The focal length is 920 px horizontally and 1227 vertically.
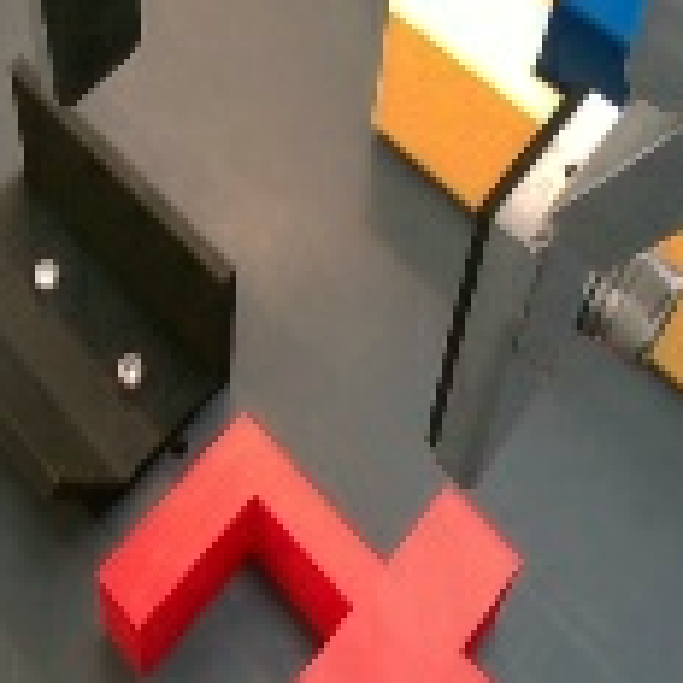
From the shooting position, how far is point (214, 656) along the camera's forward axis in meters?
0.30

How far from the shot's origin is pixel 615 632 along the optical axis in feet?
1.07

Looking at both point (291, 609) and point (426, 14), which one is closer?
point (291, 609)

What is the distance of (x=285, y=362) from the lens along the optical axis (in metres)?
0.36

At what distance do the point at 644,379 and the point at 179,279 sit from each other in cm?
18.5

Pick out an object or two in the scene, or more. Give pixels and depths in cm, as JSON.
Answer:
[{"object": "black fixture", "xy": [55, 344], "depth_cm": 34.7}]

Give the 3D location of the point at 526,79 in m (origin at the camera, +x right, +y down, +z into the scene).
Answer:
(0.070, -0.076, 0.373)

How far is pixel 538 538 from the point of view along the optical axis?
1.116ft

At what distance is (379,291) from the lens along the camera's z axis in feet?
1.27

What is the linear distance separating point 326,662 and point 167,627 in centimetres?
5.4

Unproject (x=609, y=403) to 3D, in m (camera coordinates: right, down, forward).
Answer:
(0.102, 0.019, 0.373)

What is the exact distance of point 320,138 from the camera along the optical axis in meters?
0.42

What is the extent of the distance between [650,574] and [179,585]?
169mm

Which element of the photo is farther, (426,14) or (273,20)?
(273,20)

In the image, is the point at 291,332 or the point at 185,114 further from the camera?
the point at 185,114

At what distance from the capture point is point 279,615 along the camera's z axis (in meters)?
0.31

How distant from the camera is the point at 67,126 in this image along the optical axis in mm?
341

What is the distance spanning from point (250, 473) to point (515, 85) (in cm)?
15.8
